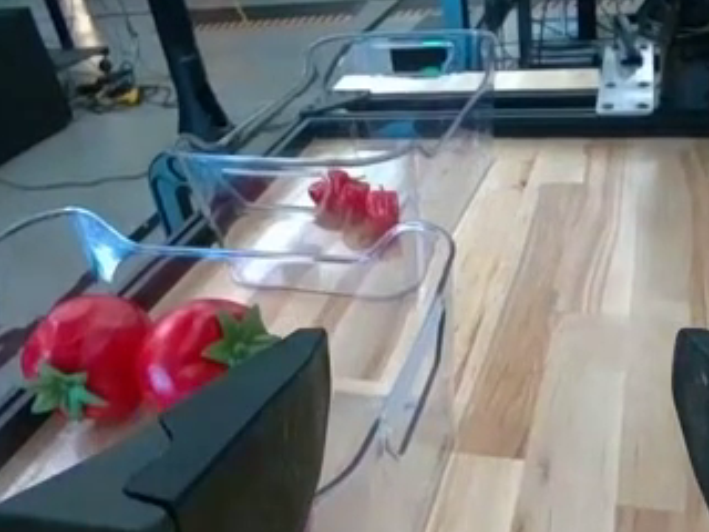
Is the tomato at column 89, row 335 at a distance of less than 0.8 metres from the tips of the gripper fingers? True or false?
true

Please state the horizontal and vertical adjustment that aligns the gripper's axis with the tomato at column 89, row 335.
left: 0.194 metres, then down: 0.115 metres

